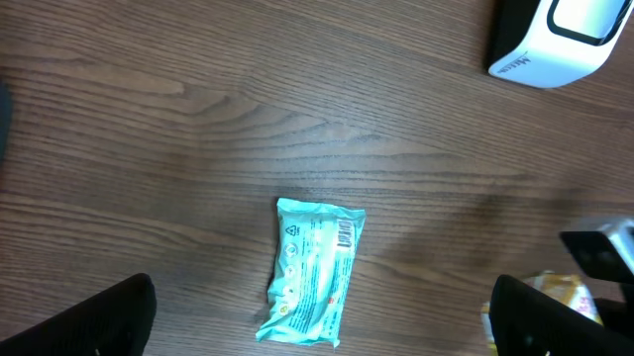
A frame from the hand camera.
Operator: The gripper tips — how far from the teal packet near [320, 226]?
Robot: 19.2 cm.
